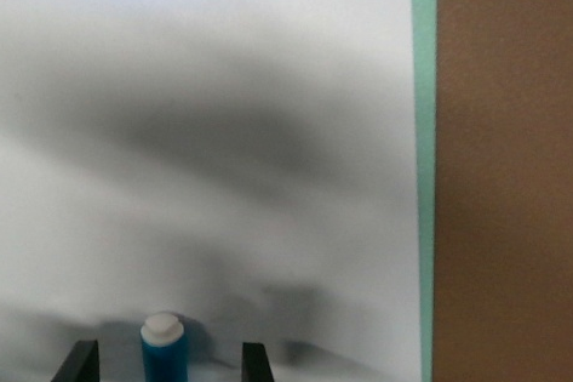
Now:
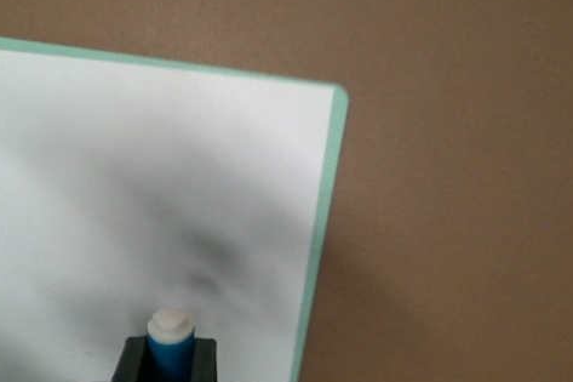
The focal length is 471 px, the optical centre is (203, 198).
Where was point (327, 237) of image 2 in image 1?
[441, 88]
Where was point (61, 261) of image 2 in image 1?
[19, 239]
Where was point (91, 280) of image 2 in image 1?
[73, 257]
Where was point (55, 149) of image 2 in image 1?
out of view
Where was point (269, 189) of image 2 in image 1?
[320, 30]
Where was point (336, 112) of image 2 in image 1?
out of view
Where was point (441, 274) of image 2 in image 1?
out of view
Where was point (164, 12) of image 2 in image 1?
out of view
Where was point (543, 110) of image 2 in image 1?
out of view
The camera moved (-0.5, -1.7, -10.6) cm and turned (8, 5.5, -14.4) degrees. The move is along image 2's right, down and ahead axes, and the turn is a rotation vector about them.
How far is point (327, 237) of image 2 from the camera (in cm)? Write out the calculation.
In image 1: (441, 88)
Lens distortion: small
Corrected for the turn = (441, 88) rotated by (-8, -5.5, 14.4) degrees = (395, 211)
Shift in x = 395 - 327 = 68 px
Pixels from centre = 395 - 203 = 192 px
Depth = (focal length × move right - pixels from centre × move ahead) / shift = (471 × (-0.5) - 192 × (-10.6)) / 68 = (-235.5 - (-2035.2)) / 68 = 1799.7 / 68 = 26.5 cm
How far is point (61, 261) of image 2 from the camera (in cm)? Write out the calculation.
In image 1: (19, 239)
Lens distortion: small
Corrected for the turn = (19, 239) rotated by (-8, -5.5, 14.4) degrees = (-52, 253)
Shift in x = -52 - 61 = -113 px
Pixels from centre = -52 - 203 = -255 px
Depth = (focal length × move right - pixels from centre × move ahead) / shift = (471 × (-0.5) - (-255) × (-10.6)) / (-113) = (-235.5 - 2703) / (-113) = -2938.5 / (-113) = 26.0 cm
